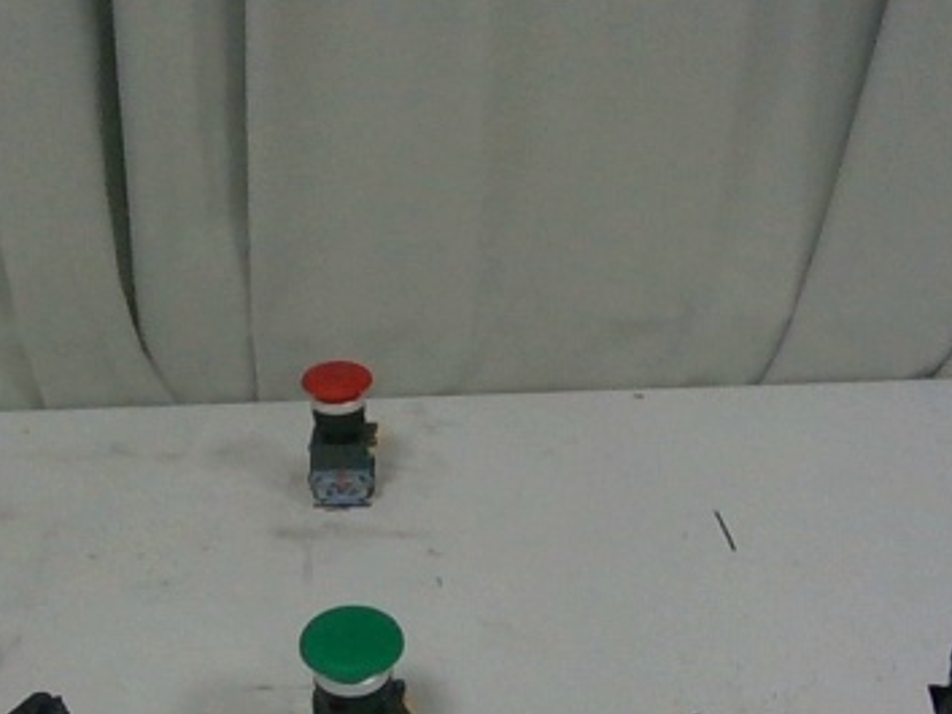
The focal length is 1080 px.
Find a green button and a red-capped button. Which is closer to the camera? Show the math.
Green button: pixel (354, 645), depth ≈ 38.5 cm
Red-capped button: pixel (335, 383), depth ≈ 56.9 cm
Compare the depths: 38.5 < 56.9
Closer to the camera: green button
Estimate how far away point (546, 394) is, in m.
0.71
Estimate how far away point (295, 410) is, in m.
0.70
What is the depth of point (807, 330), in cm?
67.4
